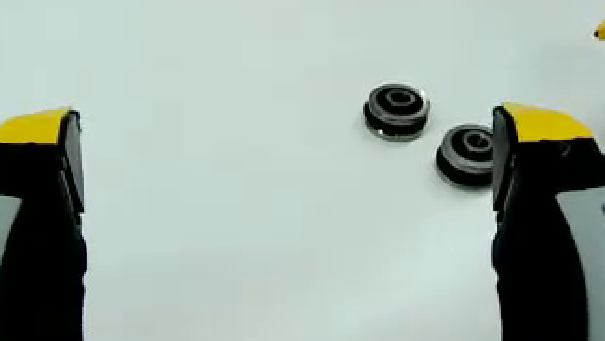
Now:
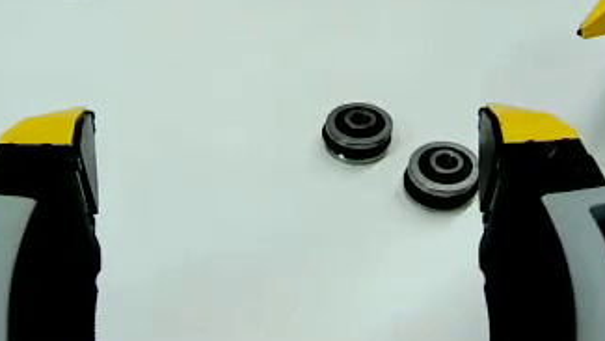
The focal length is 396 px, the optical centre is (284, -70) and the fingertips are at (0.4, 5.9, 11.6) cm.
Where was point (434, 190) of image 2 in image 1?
[466, 167]
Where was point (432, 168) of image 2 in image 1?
[465, 147]
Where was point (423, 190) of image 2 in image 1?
[455, 167]
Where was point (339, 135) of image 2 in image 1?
[381, 111]
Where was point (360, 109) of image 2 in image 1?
[400, 89]
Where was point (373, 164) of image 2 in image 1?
[409, 142]
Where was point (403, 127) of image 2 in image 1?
[438, 109]
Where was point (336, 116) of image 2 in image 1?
[377, 94]
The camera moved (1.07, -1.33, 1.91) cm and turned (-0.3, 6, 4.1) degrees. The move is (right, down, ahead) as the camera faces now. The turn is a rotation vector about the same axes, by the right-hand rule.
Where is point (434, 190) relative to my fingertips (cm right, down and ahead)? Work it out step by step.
Same point in image 1: (466, 167)
Lens distortion: too large to triangulate
Depth by eye: about 15.9 cm
Right of the camera: about 7.7 cm
Down from the camera: about 13.3 cm
Offset = (right, down, depth) - fingertips = (7.7, 13.3, 15.9) - (0.4, 5.9, 11.6) = (7.3, 7.4, 4.3) cm
Is that point where the fingertips would close? no
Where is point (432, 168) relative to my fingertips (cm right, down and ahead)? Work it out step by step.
Same point in image 1: (465, 147)
Lens distortion: too large to triangulate
Depth by eye: about 17.1 cm
Right of the camera: about 7.9 cm
Down from the camera: about 12.6 cm
Offset = (right, down, depth) - fingertips = (7.9, 12.6, 17.1) - (0.4, 5.9, 11.6) = (7.5, 6.7, 5.5) cm
Is that point where the fingertips would close? no
